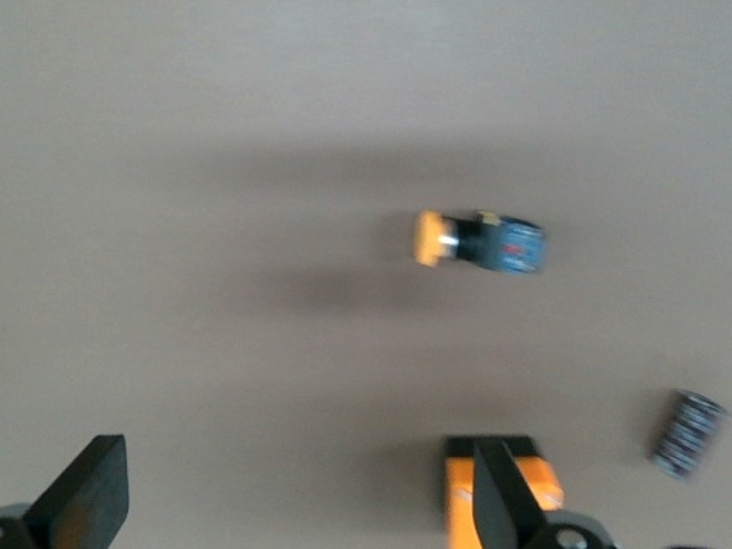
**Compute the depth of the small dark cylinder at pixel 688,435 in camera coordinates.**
45 cm.

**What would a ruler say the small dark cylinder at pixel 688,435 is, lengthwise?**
7 cm.

